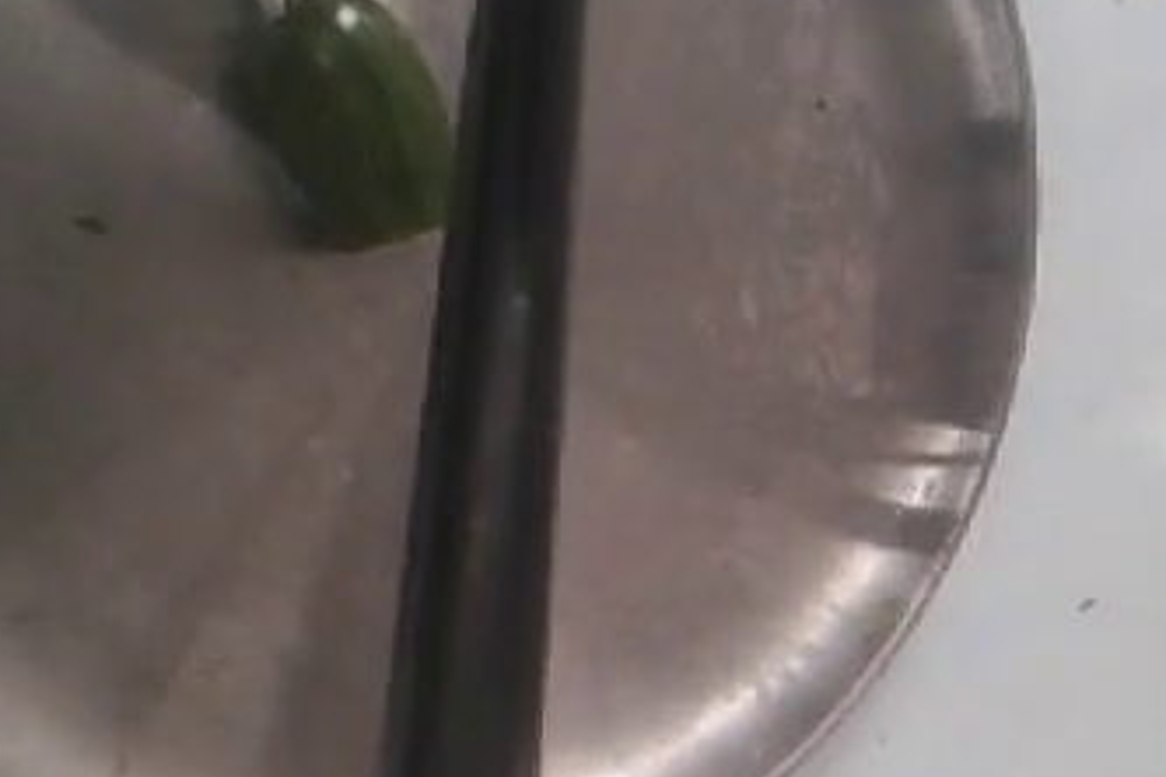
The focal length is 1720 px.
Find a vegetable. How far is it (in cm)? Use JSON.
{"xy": [341, 103], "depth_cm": 30.4}
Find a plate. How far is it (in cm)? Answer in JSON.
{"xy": [61, 435], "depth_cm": 31.2}
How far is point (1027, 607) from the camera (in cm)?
39.1
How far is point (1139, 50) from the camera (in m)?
0.383
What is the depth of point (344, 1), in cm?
30.0
